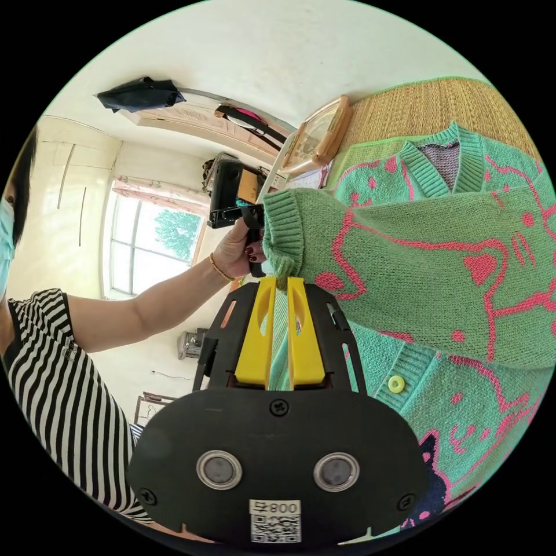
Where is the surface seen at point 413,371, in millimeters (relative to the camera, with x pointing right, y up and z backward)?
(191, -128, -163)

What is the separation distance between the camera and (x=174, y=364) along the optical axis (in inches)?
131.09

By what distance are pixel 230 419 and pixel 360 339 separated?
28.8 cm

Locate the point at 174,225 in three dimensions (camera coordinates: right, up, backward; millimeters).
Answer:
(-2283, 1222, -2919)

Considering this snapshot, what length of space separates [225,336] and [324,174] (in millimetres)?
636

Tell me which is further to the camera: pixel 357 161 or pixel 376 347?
pixel 357 161

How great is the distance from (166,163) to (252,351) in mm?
3764

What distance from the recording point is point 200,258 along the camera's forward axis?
10.631 feet

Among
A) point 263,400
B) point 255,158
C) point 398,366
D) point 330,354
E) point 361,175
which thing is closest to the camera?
point 263,400

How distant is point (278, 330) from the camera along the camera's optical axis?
1.687 ft

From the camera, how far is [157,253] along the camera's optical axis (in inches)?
121.38

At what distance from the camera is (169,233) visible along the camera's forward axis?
2.973 metres

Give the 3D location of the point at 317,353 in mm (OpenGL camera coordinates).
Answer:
(17, -32, -69)

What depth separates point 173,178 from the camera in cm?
231.7

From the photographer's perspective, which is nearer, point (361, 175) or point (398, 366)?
point (398, 366)

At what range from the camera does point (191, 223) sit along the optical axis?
9.901ft

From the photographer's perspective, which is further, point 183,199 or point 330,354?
point 183,199

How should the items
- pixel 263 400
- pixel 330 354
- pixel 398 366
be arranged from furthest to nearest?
pixel 398 366
pixel 330 354
pixel 263 400

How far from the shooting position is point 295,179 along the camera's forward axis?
726 millimetres

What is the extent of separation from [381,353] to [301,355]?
0.239 metres

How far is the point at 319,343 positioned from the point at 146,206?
4.116m

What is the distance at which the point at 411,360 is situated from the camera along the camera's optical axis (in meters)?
0.172

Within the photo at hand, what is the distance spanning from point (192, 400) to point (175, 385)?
4.635m
